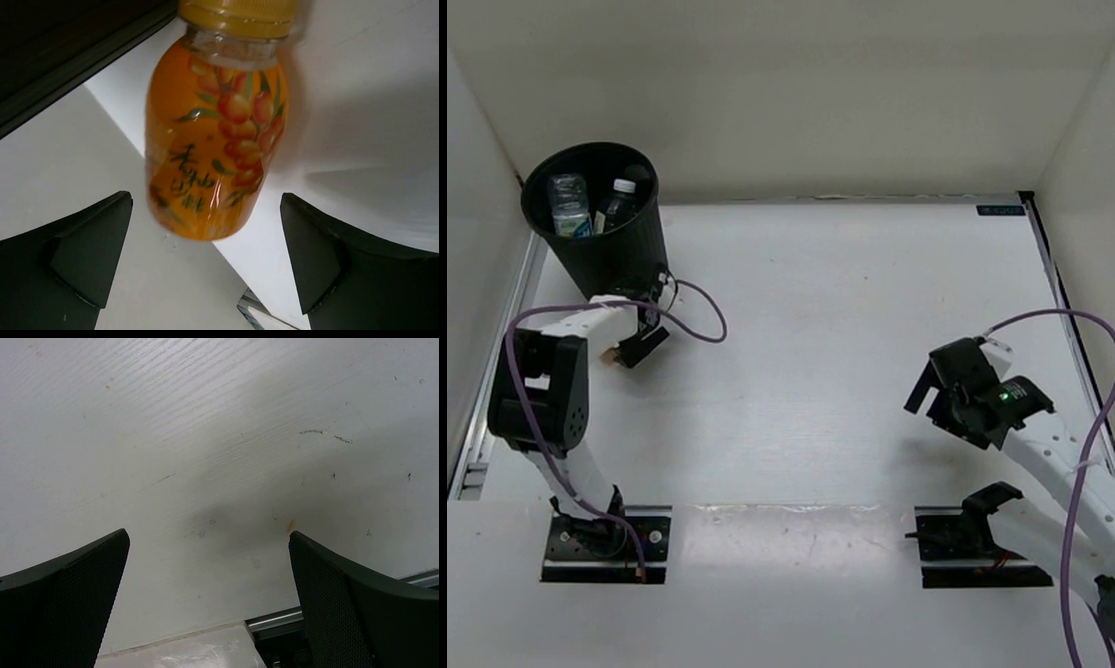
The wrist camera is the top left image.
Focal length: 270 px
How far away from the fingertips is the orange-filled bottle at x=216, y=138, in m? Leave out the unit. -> 0.059
